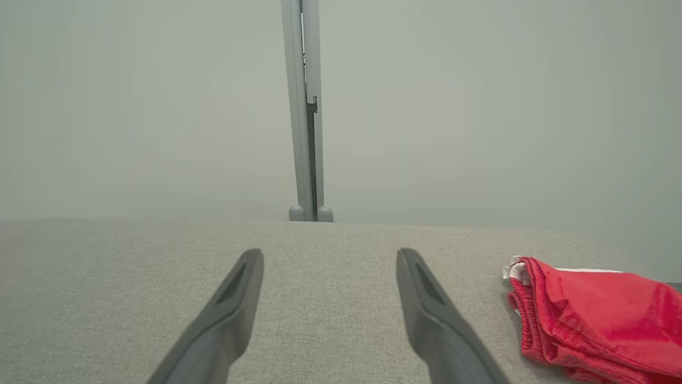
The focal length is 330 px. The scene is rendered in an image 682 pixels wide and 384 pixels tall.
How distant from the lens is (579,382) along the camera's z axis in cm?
24.8

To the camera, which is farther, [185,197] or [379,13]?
[185,197]

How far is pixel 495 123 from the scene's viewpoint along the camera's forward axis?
724 mm

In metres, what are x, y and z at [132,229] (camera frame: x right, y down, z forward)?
(-0.318, 0.057, 0.483)

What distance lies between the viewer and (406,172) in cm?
78.5

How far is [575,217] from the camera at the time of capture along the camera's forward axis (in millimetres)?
790

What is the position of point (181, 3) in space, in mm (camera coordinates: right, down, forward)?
(-321, -377, 682)

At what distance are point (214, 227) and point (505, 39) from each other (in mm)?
627

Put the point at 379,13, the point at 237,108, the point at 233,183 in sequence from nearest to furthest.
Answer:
the point at 379,13 → the point at 237,108 → the point at 233,183

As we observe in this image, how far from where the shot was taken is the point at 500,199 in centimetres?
79.0

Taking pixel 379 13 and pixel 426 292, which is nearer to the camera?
pixel 426 292

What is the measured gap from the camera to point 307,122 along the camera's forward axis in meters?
0.771

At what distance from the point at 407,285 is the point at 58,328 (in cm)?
36.4

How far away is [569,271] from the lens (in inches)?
13.49

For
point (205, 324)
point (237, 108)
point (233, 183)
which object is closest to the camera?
point (205, 324)

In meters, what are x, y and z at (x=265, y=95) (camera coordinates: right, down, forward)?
(-0.167, -0.210, 0.743)

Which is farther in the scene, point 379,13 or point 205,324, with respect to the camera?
point 379,13

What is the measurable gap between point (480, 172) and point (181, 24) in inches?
28.02

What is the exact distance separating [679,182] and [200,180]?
1.101 m

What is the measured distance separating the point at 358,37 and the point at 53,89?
2.372 ft

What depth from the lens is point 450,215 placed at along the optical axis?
81.8 cm

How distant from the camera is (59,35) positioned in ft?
2.350

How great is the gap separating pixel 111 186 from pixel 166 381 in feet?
3.270
